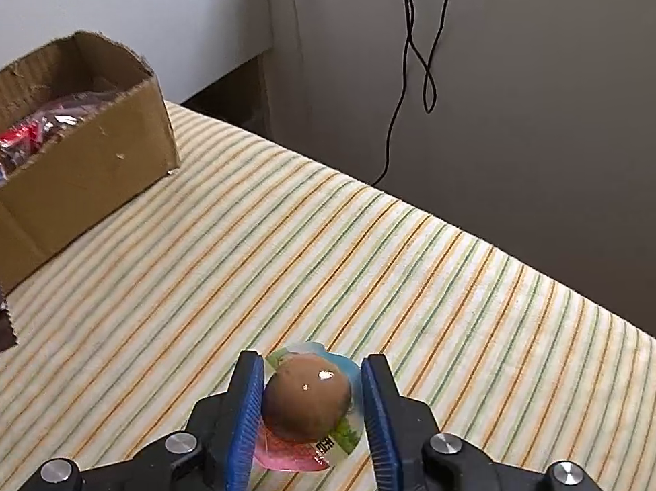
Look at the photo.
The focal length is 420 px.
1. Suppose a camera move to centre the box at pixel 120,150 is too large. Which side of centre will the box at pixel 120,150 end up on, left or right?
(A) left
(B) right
(B) right
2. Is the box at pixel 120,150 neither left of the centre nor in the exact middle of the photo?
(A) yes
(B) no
(B) no
